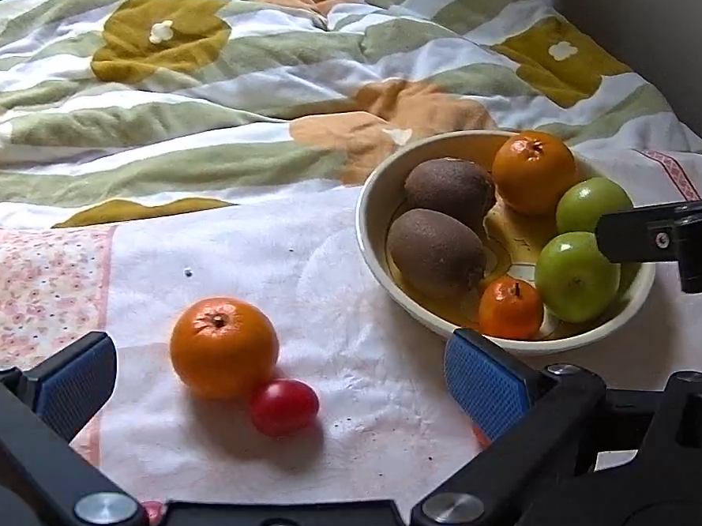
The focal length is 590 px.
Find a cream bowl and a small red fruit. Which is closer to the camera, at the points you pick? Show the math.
Cream bowl: at (373, 210), depth: about 37.5 cm
Small red fruit: at (286, 406), depth: about 28.0 cm
Comparison: 28.0 < 37.5
Closer: small red fruit
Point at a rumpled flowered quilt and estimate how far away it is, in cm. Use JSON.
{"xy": [132, 76], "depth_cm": 92.2}
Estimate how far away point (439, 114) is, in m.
0.77
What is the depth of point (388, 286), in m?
0.32
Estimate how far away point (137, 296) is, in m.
0.37
